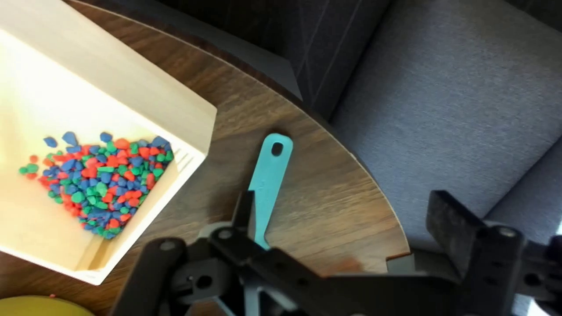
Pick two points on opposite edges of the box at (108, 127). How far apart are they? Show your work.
True size ≈ 15.1 cm
Opposite edges: (108, 33), (108, 274)
Apparent size = 274 − 33 = 241 px
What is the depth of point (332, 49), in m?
1.204
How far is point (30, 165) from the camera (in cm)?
22.9
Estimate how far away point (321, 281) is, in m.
0.085
